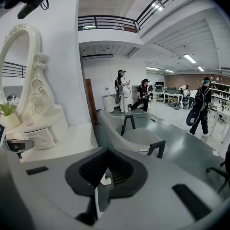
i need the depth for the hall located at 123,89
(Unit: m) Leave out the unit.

2.35

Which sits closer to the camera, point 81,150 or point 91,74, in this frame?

point 81,150

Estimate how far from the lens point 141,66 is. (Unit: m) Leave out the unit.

3.01

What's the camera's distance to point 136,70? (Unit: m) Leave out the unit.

3.00

